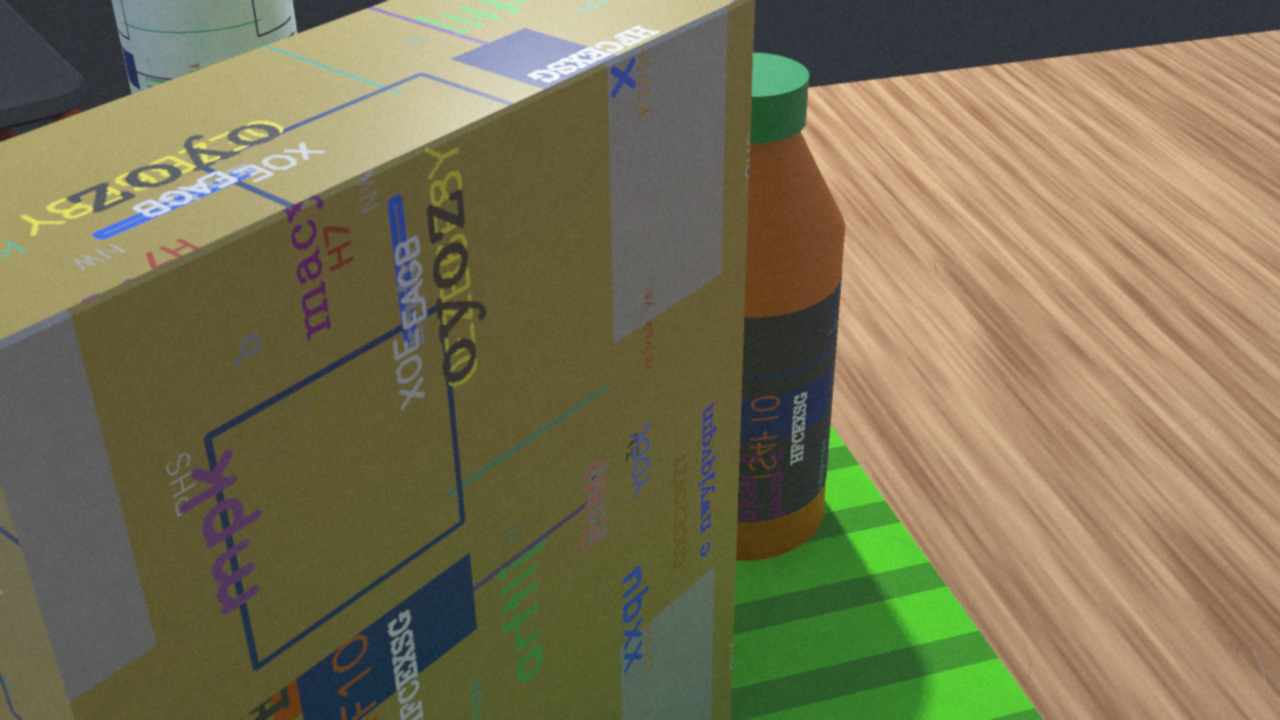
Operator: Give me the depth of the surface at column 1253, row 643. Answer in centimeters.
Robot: The surface at column 1253, row 643 sits about 41.0 cm away.
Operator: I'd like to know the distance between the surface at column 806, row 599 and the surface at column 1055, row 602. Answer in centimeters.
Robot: Just about 7.2 cm.
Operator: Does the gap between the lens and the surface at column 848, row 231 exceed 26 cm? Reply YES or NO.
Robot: YES
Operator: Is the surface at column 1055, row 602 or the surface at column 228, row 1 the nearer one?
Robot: The surface at column 1055, row 602, it seems.
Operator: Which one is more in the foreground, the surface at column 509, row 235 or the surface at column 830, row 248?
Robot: Looks like the surface at column 509, row 235.
